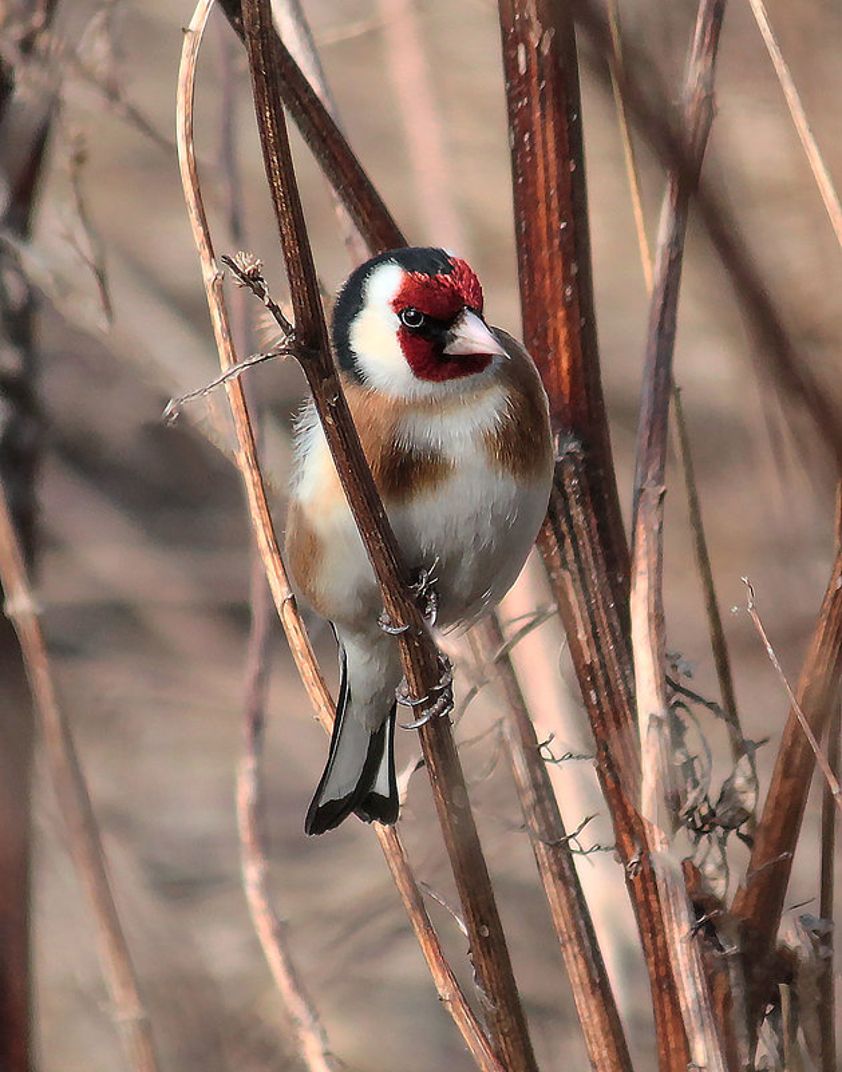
| distance from camera to the bird | 40.1 centimetres. |
| width of the bird in scene | 5.3 centimetres. |
| object length the bird | 11.8 centimetres. |
